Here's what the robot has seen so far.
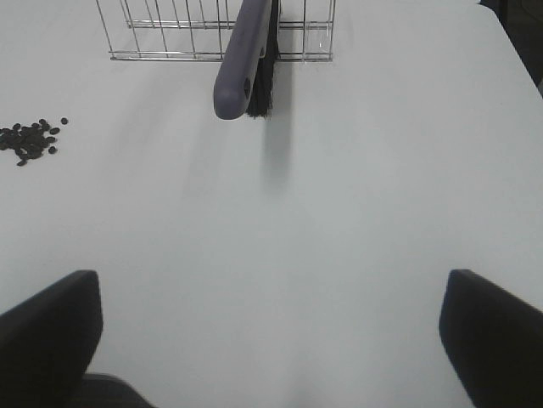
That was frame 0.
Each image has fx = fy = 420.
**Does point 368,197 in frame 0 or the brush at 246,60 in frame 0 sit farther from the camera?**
point 368,197 in frame 0

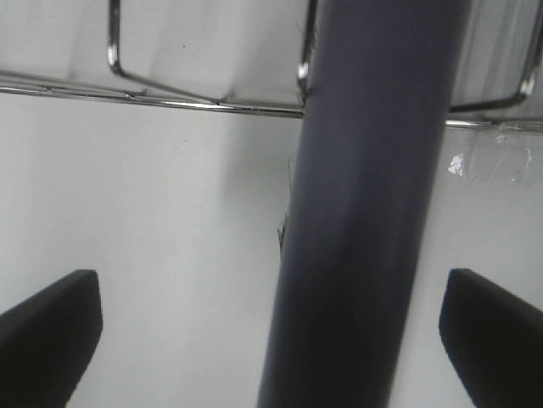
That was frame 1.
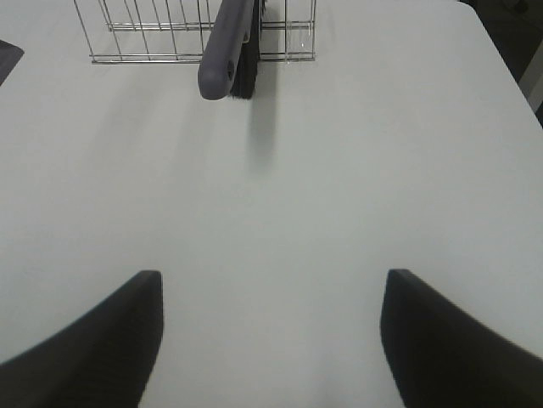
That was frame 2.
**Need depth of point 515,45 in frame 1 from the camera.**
roughly 0.173 meters

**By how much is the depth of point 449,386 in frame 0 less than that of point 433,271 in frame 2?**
0.058 meters

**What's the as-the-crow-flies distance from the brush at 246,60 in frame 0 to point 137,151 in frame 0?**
roughly 0.175 meters

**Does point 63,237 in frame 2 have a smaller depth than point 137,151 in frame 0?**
yes

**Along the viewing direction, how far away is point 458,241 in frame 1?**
roughly 0.193 meters

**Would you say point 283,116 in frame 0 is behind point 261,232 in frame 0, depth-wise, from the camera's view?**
yes

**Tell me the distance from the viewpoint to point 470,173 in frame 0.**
roughly 0.442 meters

